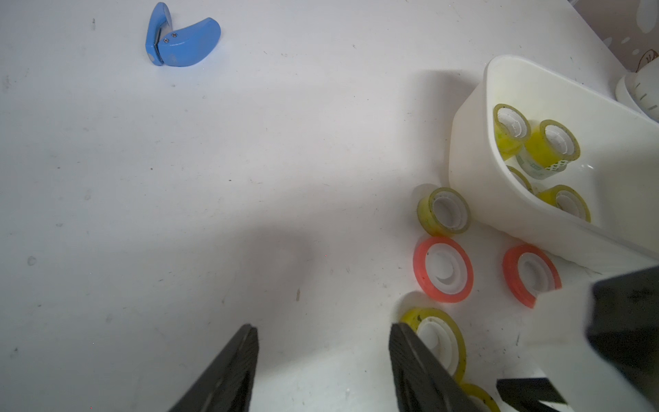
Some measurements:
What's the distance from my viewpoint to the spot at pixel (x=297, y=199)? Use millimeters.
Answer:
Approx. 199 millimeters
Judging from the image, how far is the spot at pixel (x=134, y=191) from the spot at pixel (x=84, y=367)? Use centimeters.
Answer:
Approx. 10.5 centimeters
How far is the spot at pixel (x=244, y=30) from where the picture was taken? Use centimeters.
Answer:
Approx. 25.9 centimeters
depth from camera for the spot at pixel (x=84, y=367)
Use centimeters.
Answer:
Approx. 13.3 centimeters
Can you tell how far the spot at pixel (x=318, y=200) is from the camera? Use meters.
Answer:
Approx. 0.202 meters
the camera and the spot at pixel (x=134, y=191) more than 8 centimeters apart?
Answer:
Yes
